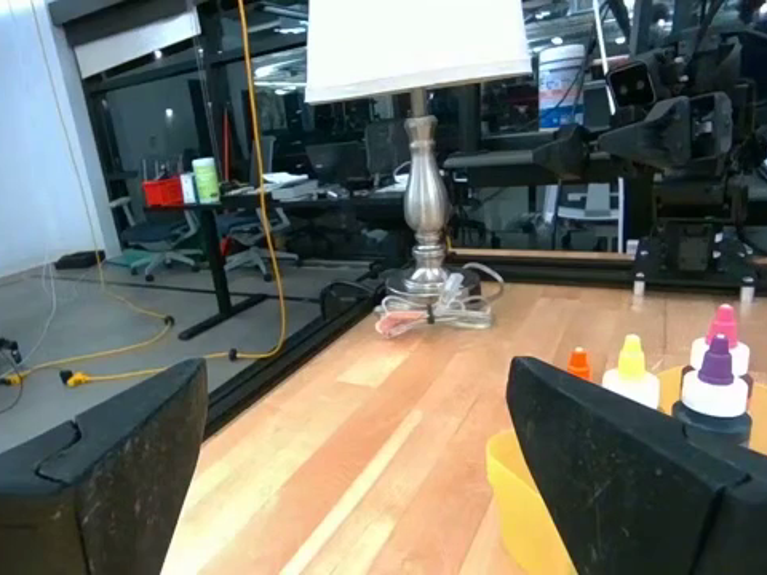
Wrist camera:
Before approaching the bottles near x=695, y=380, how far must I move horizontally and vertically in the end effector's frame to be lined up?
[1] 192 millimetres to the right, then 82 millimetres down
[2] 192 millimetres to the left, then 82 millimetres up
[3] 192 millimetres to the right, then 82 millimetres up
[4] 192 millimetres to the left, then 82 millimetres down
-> [1] 192 millimetres to the right, then 82 millimetres down
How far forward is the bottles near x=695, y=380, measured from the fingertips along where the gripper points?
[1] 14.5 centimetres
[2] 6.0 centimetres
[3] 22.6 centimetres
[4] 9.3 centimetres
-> [1] 14.5 centimetres
